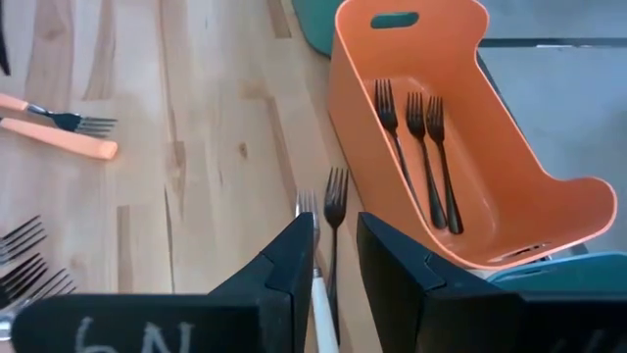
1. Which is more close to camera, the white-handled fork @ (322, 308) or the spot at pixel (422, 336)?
The spot at pixel (422, 336)
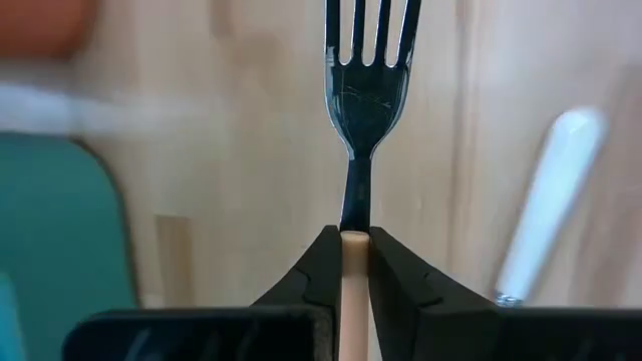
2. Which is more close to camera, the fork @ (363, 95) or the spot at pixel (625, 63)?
The fork @ (363, 95)
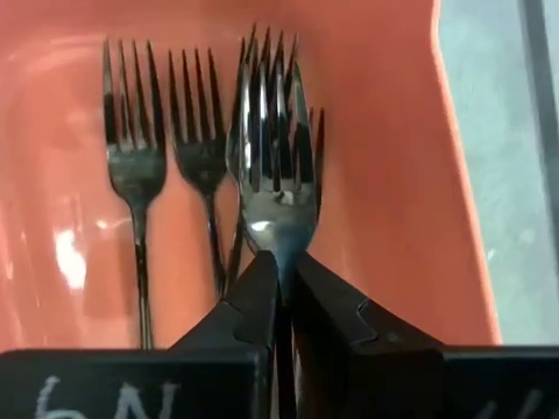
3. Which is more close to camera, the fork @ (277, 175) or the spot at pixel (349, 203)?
The fork @ (277, 175)
